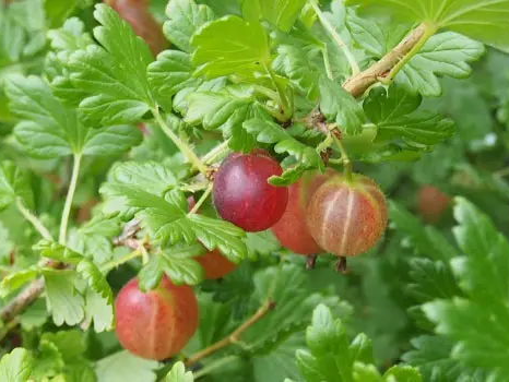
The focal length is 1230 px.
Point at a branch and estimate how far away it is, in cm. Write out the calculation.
Pixel: (388, 61)
Opposite edges: (347, 92), (429, 28)
Apparent size = sqrt((429 - 347)**2 + (92 - 28)**2) = 104 px
Physical size ~ 1.8 cm
Distance = focal length * physical size / apparent size = 1230 * 1.8 / 104 = 21.3 cm
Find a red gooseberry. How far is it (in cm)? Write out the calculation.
Pixel: (155, 319)
Opposite edges: (116, 327), (198, 309)
Apparent size = sqrt((198 - 116)**2 + (327 - 309)**2) = 84 px
Physical size ~ 1.6 cm
Distance = focal length * physical size / apparent size = 1230 * 1.6 / 84 = 23.4 cm
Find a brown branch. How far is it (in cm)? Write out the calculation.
Pixel: (233, 335)
Opposite edges: (186, 365), (274, 303)
Apparent size = sqrt((274 - 186)**2 + (365 - 303)**2) = 108 px
Physical size ~ 2.3 cm
Distance = focal length * physical size / apparent size = 1230 * 2.3 / 108 = 26.2 cm
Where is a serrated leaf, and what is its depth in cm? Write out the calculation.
Pixel: (113, 73)
Opposite edges: (107, 6), (117, 123)
Apparent size = sqrt((117 - 107)**2 + (123 - 6)**2) = 117 px
Physical size ~ 2.2 cm
Distance = focal length * physical size / apparent size = 1230 * 2.2 / 117 = 23.1 cm
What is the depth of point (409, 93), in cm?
21.9
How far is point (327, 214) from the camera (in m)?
0.22
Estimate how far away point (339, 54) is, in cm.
23.6
